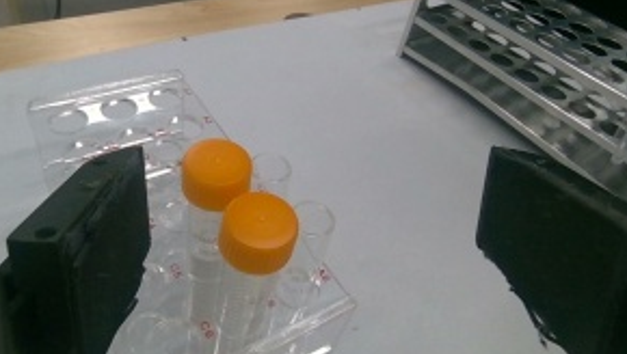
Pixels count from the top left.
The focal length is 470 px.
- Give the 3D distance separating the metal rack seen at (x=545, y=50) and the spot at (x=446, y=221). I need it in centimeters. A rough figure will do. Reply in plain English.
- Roughly 14 centimeters in a straight line.
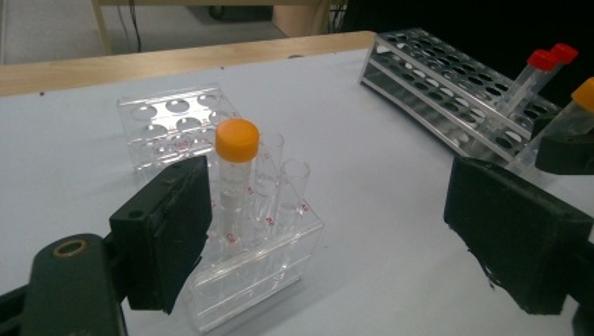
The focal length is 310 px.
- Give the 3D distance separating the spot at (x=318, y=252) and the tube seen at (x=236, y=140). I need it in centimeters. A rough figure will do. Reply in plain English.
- Roughly 14 centimeters in a straight line.
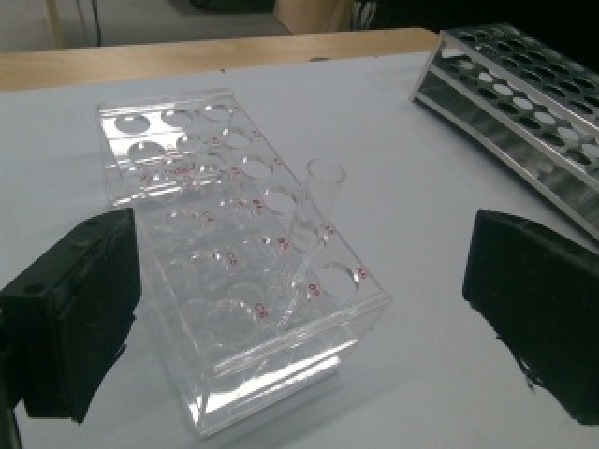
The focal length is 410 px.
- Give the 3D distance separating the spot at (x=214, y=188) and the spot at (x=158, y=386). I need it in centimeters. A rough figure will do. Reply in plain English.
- Roughly 10 centimeters in a straight line.
